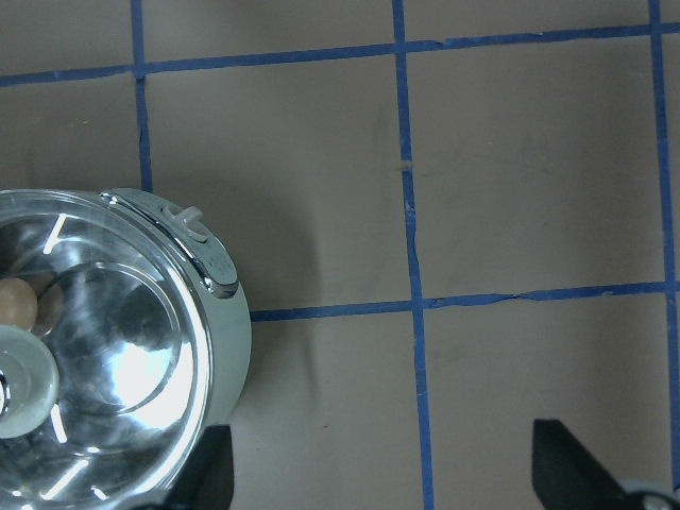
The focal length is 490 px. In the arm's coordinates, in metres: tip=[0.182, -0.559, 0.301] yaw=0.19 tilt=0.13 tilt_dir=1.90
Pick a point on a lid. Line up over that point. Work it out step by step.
Lid: at (117, 318)
Where the gripper would land: (362, 327)
Error right in the picture ≈ -0.210 m
Error up in the picture ≈ 0.016 m
Picture right, in the arm's axes = (cos(yaw), sin(yaw)) = (cos(0.19), sin(0.19)) = (0.982, 0.189)
Picture up, in the arm's axes = (-sin(yaw), cos(yaw)) = (-0.189, 0.982)
Move = error right × picture right + error up × picture up = -0.210 × (0.982, 0.189) + 0.016 × (-0.189, 0.982) = (-0.209, -0.024) m
Target = tip + move = (0.182, -0.559) + (-0.209, -0.024) = (-0.027, -0.583) m
Distance to move = √((-0.209)² + (-0.024)²) = 0.210 m
Already lined up (within 0.02 m)? 0.210 ≥ 0.02, so no
